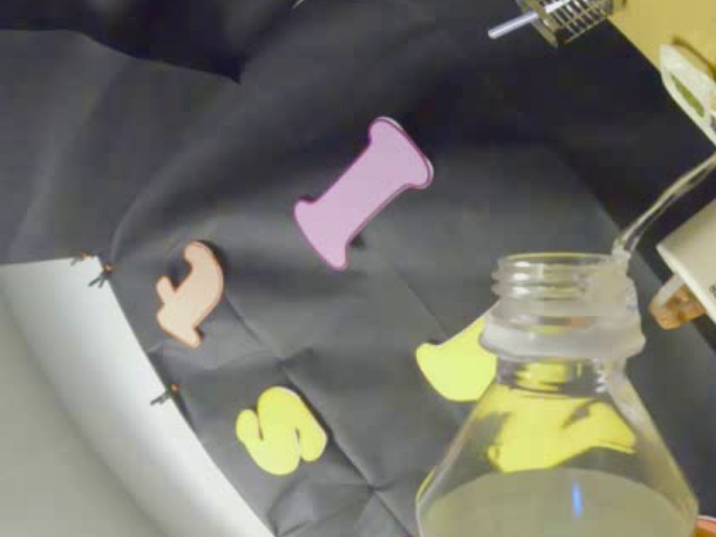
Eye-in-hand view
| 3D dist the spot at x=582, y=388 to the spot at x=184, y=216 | 1257mm |
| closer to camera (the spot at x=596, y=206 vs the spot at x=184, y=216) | the spot at x=596, y=206 |
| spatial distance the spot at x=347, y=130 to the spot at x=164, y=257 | 662mm |
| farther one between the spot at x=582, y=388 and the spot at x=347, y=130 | the spot at x=347, y=130 |
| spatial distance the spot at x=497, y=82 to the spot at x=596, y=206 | 268mm |
